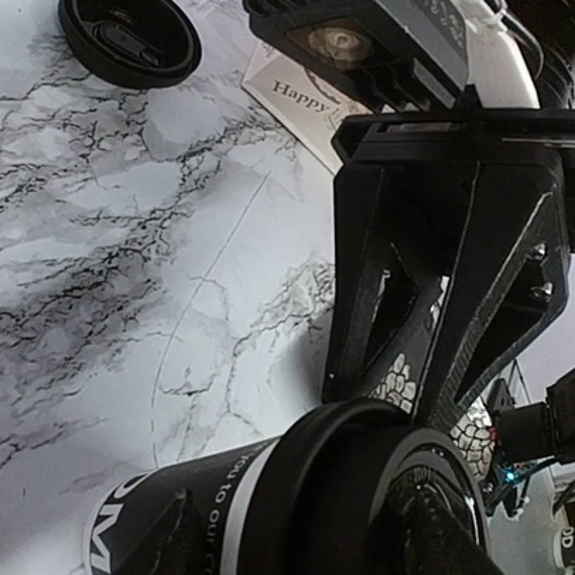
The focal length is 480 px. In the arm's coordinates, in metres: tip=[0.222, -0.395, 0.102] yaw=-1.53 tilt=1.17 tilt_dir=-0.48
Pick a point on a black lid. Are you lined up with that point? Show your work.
Black lid: at (126, 30)
Where the gripper would land, going straight down: (304, 520)
Gap right in the image ~ -0.036 m
Gap up in the image ~ 0.245 m
Image right, in the arm's axes = (cos(yaw), sin(yaw)) = (cos(-1.53), sin(-1.53)) = (0.041, -0.999)
Image up, in the arm's axes = (-sin(yaw), cos(yaw)) = (0.999, 0.041)
Move = gap right * image right + gap up * image up = -0.036 * (0.041, -0.999) + 0.245 * (0.999, 0.041) = (0.243, 0.046) m
Target = tip + move = (0.222, -0.395) + (0.243, 0.046) = (0.465, -0.349) m
Length of the move = sqrt(0.243**2 + 0.046**2) = 0.247 m
Lined up (within 0.02 m)? 0.247 >= 0.02, so no
